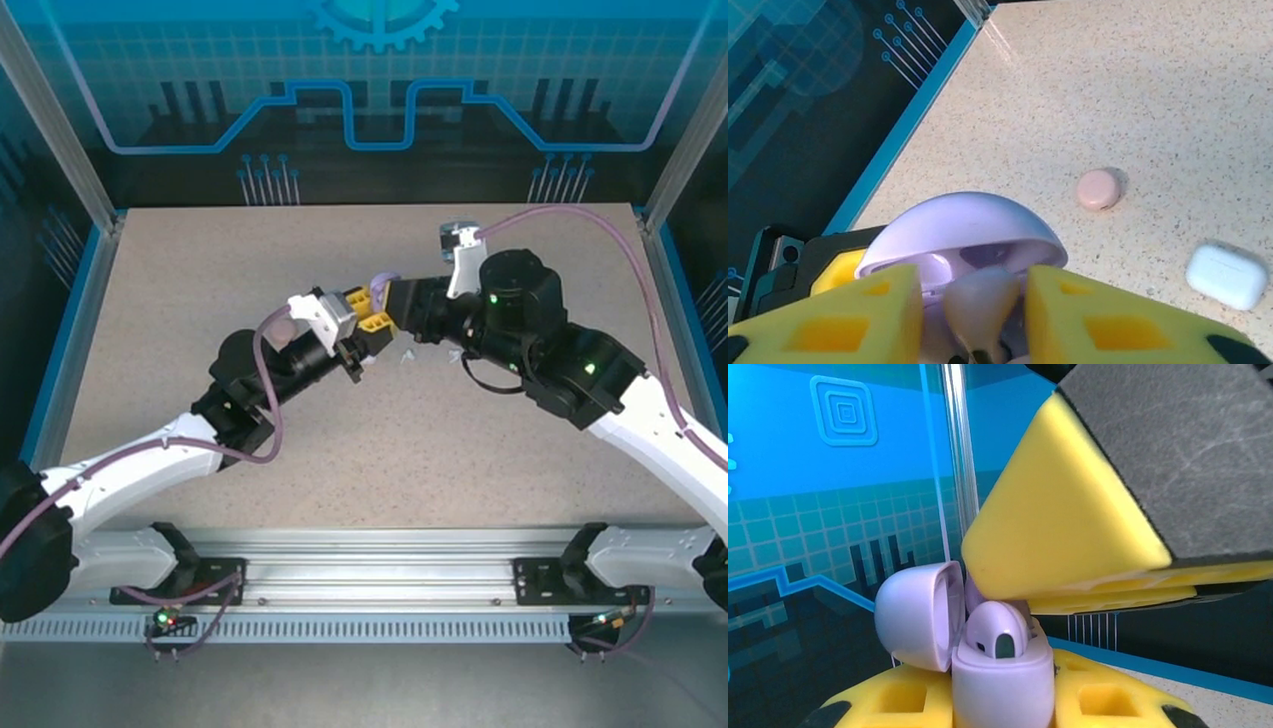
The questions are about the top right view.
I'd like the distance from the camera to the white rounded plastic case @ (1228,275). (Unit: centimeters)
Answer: 38.9 cm.
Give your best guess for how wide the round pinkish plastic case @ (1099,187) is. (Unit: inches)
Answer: 1.9 in.
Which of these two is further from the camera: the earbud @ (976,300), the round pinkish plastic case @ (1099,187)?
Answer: The round pinkish plastic case.
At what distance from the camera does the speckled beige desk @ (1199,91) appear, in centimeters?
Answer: 53.8 cm.
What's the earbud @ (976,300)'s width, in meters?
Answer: 0.012 m.
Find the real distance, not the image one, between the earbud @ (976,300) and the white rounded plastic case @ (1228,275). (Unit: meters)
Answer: 0.386 m.
